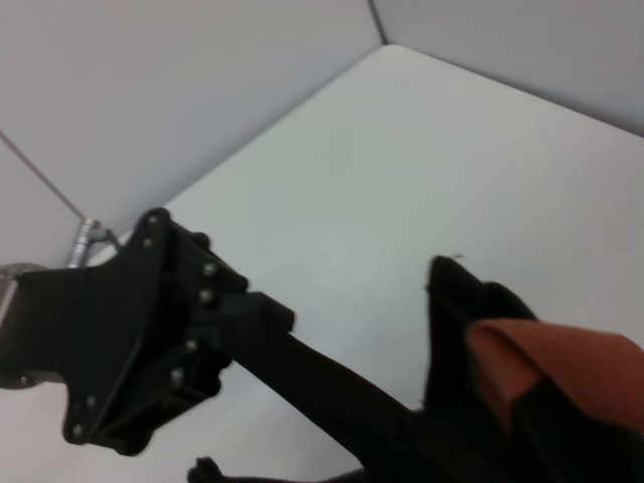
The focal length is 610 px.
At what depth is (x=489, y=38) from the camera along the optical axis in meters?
0.590

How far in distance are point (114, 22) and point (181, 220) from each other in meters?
0.206

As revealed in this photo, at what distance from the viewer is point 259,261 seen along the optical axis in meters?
0.565

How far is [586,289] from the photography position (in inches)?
16.22

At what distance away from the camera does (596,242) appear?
1.422 feet

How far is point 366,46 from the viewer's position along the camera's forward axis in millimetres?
761

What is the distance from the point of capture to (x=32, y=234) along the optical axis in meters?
0.665

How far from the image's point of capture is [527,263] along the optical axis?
44.4 cm

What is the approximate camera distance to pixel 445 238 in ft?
1.615

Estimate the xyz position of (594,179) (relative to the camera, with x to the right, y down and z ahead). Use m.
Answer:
(0.203, -0.049, 0.472)

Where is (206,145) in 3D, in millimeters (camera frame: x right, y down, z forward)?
(-143, -114, 714)

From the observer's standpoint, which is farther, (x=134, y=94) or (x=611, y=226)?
(x=134, y=94)

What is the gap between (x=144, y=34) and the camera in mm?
621

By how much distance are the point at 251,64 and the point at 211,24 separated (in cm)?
6.4

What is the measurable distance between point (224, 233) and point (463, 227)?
0.803 ft

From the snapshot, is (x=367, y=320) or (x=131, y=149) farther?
(x=131, y=149)

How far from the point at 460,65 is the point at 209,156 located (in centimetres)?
30.3

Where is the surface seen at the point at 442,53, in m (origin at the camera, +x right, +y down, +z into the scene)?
(0.126, -0.211, 0.683)

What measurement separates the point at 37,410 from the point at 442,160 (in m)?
0.429

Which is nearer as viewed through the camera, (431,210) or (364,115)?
(431,210)

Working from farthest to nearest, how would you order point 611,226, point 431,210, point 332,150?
1. point 332,150
2. point 431,210
3. point 611,226

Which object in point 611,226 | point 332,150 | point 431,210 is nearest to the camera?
point 611,226

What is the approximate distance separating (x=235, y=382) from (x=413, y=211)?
20.6 centimetres
